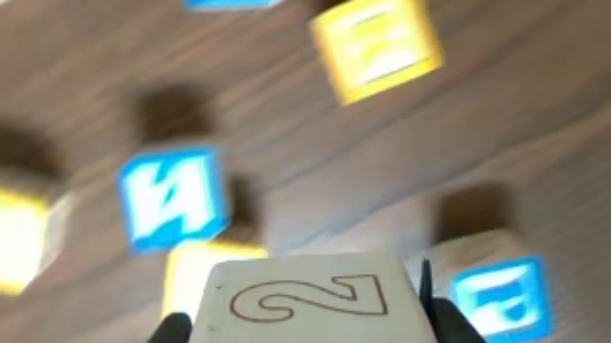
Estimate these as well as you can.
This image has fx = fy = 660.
Work out how far pixel (190, 323) is from the camera's viewpoint. A rough figure will do. Tell me briefly. Answer: From the viewpoint of this photo, pixel (190, 323) is 9cm away.
What is the depth value of pixel (156, 85)? A rough figure will do. Tell me briefly. Answer: Pixel (156, 85) is at a depth of 24cm.
Using depth, how far is pixel (128, 327) from pixel (279, 285)? A rough figure will do. Tell me briefly. Answer: The distance of pixel (128, 327) from pixel (279, 285) is about 18cm.
Which is nearer to the camera, would you say: pixel (128, 327) or pixel (279, 285)? Tell me briefly. Answer: Depth-wise, of pixel (128, 327) and pixel (279, 285), the nearer is pixel (279, 285).
What's the depth of pixel (382, 208) in this frame? A rough figure will do. Tell me briefly. Answer: Pixel (382, 208) is at a depth of 25cm.
What's the as-the-crow-flies distance from pixel (464, 247) to pixel (482, 45)? A rough figure will do. Tell me briefly. Answer: The vector from pixel (464, 247) to pixel (482, 45) has a length of 7cm.
